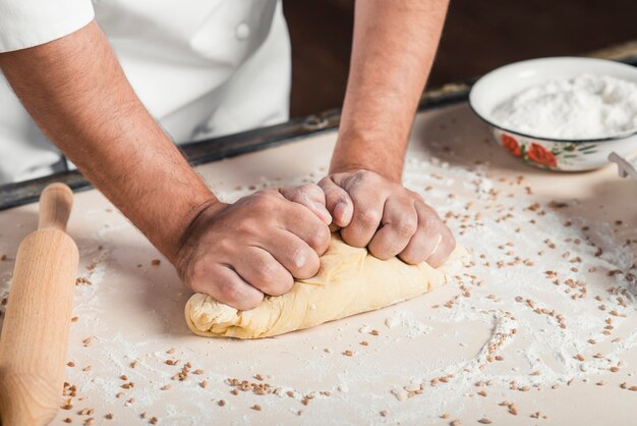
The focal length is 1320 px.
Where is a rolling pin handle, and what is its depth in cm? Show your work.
Location: (55, 206)
Edge pixels: (50, 227), (60, 183)
Size in the image = sqrt((60 - 50)^2 + (227 - 183)^2) = 45 px
True size ≈ 4.9 cm
Depth = focal length * true size / size in the image = 1320 * 4.9 / 45 = 143.7 cm
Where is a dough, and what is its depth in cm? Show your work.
Location: (320, 295)
Edge pixels: (191, 327), (462, 252)
Size in the image = sqrt((462 - 191)^2 + (327 - 252)^2) = 281 px
True size ≈ 28.3 cm
Depth = focal length * true size / size in the image = 1320 * 28.3 / 281 = 132.9 cm
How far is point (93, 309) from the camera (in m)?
1.360
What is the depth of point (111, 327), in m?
1.334
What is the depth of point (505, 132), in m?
1.539
